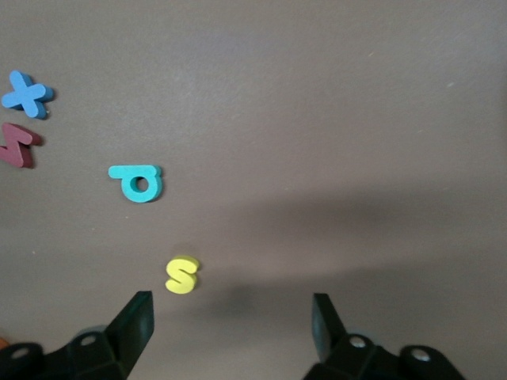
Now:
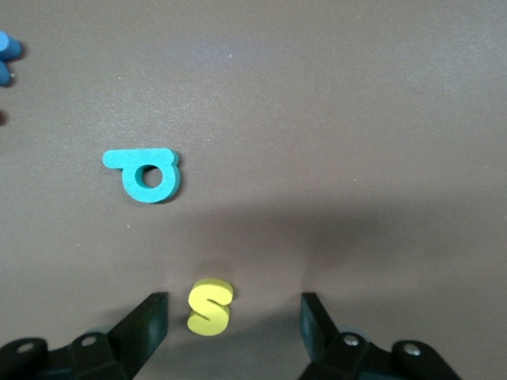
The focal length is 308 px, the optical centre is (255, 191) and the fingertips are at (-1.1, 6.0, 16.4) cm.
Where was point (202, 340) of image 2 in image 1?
[177, 297]
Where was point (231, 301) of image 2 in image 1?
[196, 270]
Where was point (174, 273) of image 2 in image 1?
[158, 251]
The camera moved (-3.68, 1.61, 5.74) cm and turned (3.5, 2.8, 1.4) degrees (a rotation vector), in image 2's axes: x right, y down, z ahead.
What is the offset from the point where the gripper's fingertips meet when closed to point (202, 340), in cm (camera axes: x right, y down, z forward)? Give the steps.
Same point in image 1: (177, 297)
Lens distortion: small
Without the rotation = (177, 297) rotated by (-3.5, -2.8, -1.4) degrees = (162, 322)
Disparity in x = 162 - 202 = -40 px
Pixels from centre = 162 - 255 = -93 px
Depth = (focal length * move right - pixels from centre * move ahead) / disparity = (308 * (-3.68) - (-93) * 5.74) / (-40) = (-1133.44 - (-533.82)) / (-40) = -599.62 / (-40) = 15.0 cm
Right of the camera = (x - centre x) * depth / focal length = (202 - 255) * 15.0 / 308 = -2.6 cm
Down from the camera = (y - centre y) * depth / focal length = (340 - 191) * 15.0 / 308 = 7.3 cm
From the fingertips = (right, down, depth) - fingertips = (-2.6, 7.3, 15.0) - (-1.1, 6.0, 16.4) = (-1.5, 1.3, -1.4) cm
Between the fingers? maybe
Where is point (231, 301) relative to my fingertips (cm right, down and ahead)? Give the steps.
Same point in image 1: (196, 270)
Lens distortion: small
Without the rotation = (196, 270) rotated by (-3.5, -2.8, -1.4) degrees = (181, 293)
Disparity in x = 181 - 231 = -50 px
Pixels from centre = 181 - 255 = -74 px
Depth = (focal length * move right - pixels from centre * move ahead) / disparity = (308 * (-3.68) - (-74) * 5.74) / (-50) = (-1133.44 - (-424.76)) / (-50) = -708.68 / (-50) = 14.2 cm
Right of the camera = (x - centre x) * depth / focal length = (231 - 255) * 14.2 / 308 = -1.1 cm
Down from the camera = (y - centre y) * depth / focal length = (301 - 191) * 14.2 / 308 = 5.1 cm
From the fingertips = (right, down, depth) - fingertips = (-1.1, 5.1, 14.2) - (-1.1, 6.0, 16.4) = (0.0, -0.9, -2.2) cm
Between the fingers? maybe
